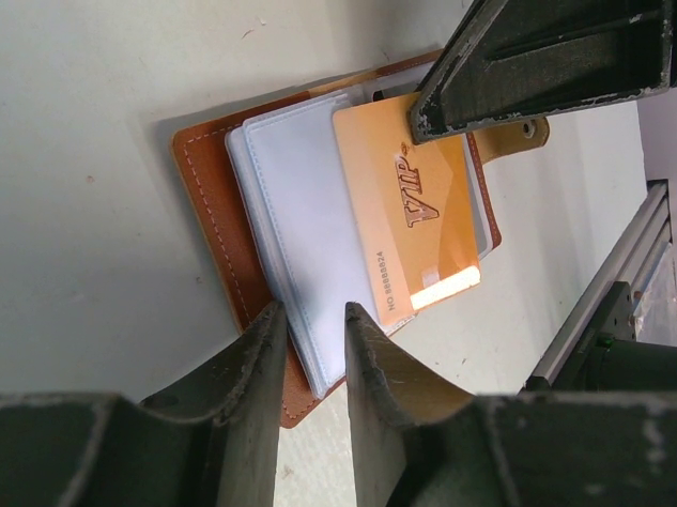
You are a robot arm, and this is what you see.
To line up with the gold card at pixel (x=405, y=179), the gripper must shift right.
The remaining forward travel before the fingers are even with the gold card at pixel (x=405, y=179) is 0.06 meters.
